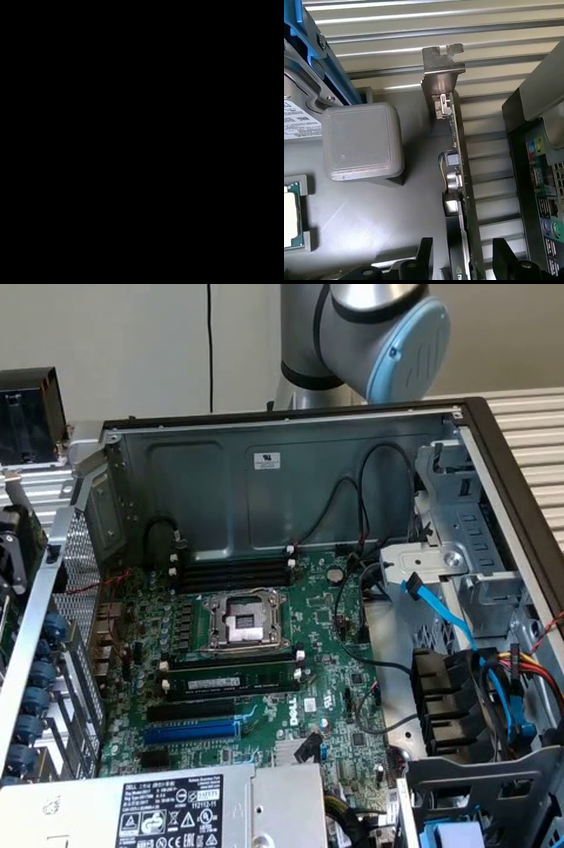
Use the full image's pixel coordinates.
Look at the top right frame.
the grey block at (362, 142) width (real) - 2.8 centimetres
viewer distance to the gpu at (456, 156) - 15.4 centimetres
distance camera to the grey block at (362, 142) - 8.9 centimetres
